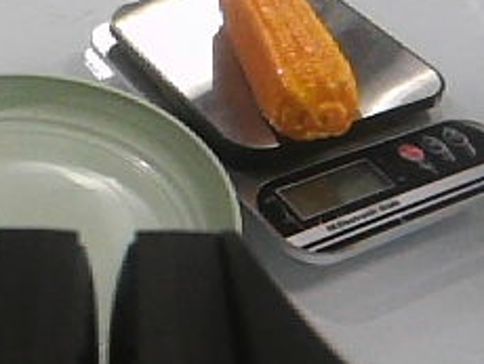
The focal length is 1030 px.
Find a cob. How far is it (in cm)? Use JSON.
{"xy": [299, 74], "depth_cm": 46.5}
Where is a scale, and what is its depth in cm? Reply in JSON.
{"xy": [360, 190], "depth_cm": 47.7}
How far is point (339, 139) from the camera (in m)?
0.499
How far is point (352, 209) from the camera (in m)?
0.466
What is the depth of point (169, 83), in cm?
51.5
